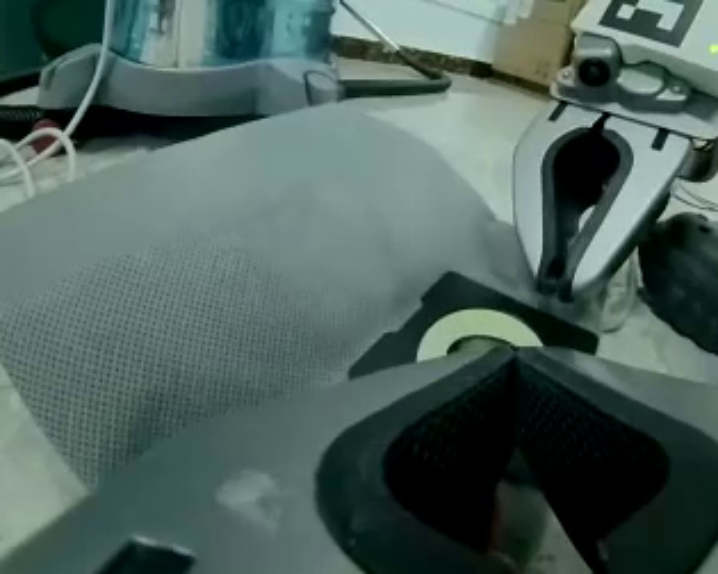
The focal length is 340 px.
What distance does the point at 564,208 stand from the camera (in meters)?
0.157

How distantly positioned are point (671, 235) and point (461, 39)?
5.524ft

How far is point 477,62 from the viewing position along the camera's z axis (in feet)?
4.792

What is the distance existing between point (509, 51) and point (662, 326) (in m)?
1.674

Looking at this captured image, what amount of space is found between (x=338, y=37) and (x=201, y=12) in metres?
1.203

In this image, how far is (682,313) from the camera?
173mm

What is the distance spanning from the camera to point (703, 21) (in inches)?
2.68

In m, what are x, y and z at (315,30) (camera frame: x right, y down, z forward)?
(-0.075, -0.291, 0.356)

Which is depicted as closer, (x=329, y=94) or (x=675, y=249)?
(x=675, y=249)

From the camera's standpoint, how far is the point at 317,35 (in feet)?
1.189

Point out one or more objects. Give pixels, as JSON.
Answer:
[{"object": "ring", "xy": [468, 331]}]

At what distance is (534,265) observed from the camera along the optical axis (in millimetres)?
145

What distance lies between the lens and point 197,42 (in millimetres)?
298

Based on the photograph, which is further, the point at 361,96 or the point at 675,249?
the point at 361,96

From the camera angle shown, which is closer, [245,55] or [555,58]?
[245,55]

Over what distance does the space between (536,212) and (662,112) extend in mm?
86

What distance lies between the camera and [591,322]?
0.194m

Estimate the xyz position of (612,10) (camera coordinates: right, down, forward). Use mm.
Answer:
(118, -138, 102)
